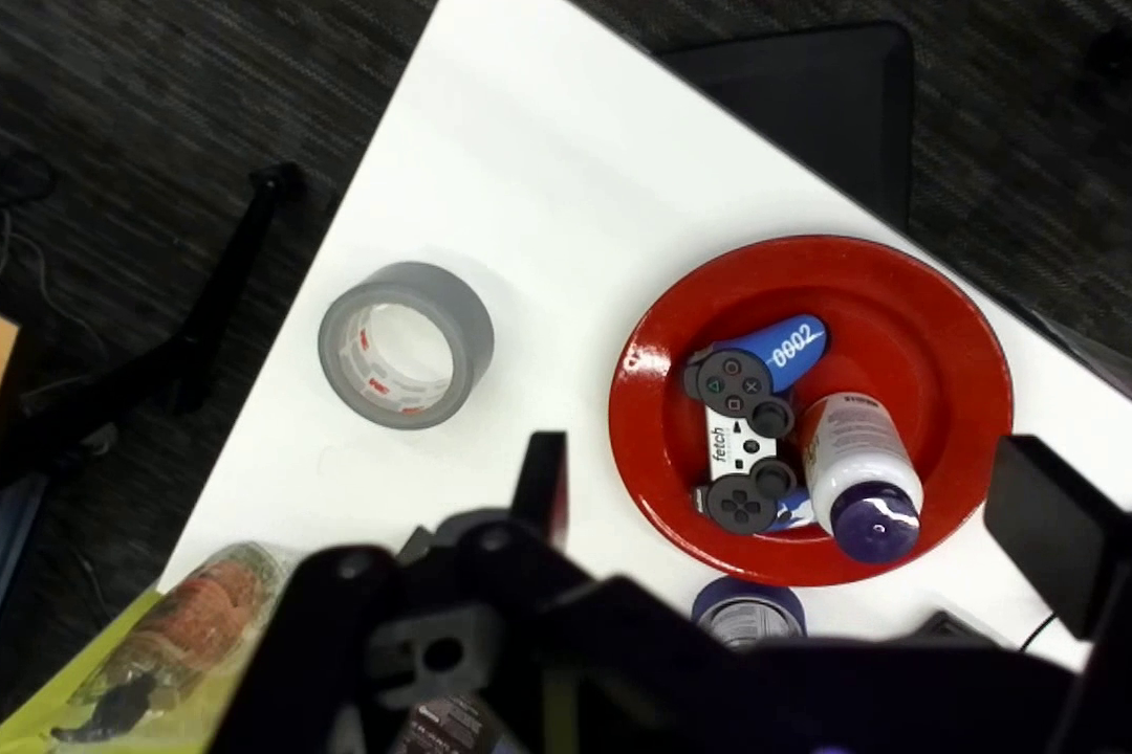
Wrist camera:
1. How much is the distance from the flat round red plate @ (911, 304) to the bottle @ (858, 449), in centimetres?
approx 10.2 centimetres
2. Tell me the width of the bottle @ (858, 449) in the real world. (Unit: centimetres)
6.2 centimetres or so.
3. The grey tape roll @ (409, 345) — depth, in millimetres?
About 539 millimetres from the camera.
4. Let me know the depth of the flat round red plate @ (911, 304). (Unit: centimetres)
The flat round red plate @ (911, 304) sits about 48.4 centimetres away.
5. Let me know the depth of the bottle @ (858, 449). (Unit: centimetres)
45.5 centimetres.
